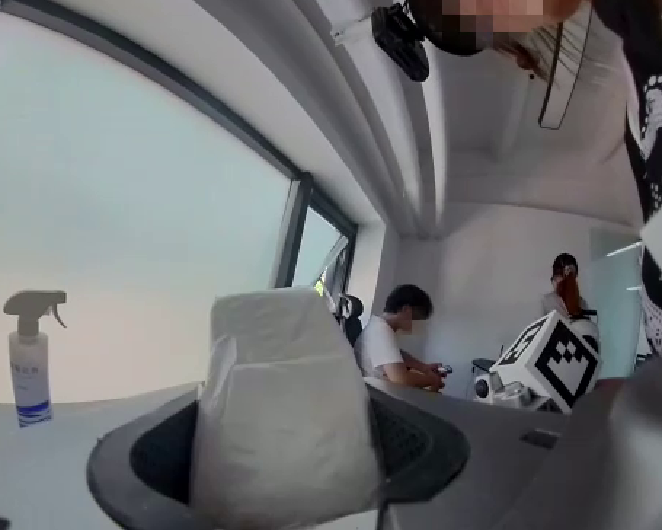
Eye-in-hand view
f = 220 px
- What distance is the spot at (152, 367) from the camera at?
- ~60.9 centimeters.
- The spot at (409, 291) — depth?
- ~128.4 centimeters.
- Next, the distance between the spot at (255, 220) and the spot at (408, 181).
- ~112.7 centimeters.
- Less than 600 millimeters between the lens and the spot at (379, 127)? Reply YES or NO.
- NO.
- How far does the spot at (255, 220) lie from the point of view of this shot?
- ~106.2 centimeters.
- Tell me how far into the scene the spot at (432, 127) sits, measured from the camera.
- ~102.0 centimeters.
